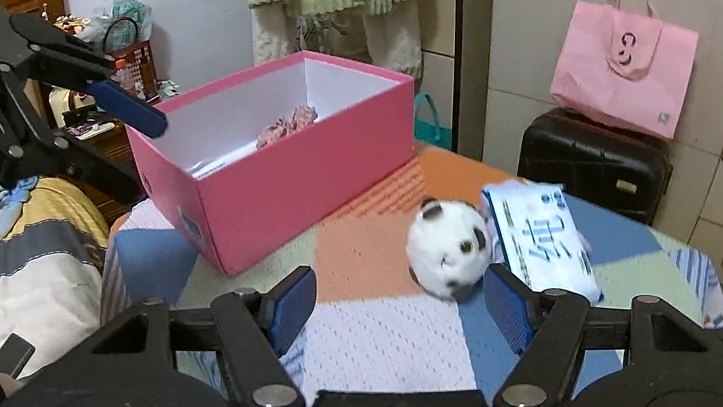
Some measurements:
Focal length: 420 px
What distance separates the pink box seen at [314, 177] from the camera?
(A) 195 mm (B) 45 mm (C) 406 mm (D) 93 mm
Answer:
C
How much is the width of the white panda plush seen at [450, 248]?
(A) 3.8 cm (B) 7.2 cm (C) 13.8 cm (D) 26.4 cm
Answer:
B
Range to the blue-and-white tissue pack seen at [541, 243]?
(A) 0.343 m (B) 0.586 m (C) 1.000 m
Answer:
A
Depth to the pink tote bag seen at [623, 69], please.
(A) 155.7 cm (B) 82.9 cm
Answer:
B
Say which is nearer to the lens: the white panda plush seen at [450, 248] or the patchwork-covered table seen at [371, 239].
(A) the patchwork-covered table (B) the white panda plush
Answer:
B
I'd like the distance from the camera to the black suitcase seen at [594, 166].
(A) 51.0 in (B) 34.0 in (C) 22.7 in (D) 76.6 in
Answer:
B
